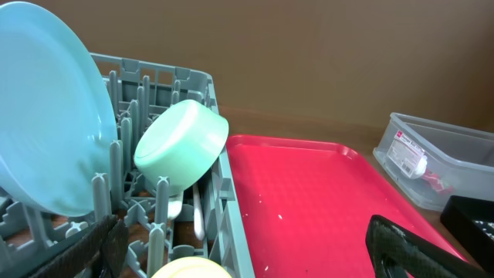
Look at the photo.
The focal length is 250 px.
In this image, how far are the gripper's fingertips from the black tray at x=465, y=232? Reply in plain English.
Answer: 441 mm.
gripper pushed 70 mm where it points... still short of the plate at x=57, y=124? (Y/N)
Answer: Y.
how far left-right is the plate at x=57, y=124 relative to the hand
Reply in plain English.
Answer: 177 mm left, approximately.
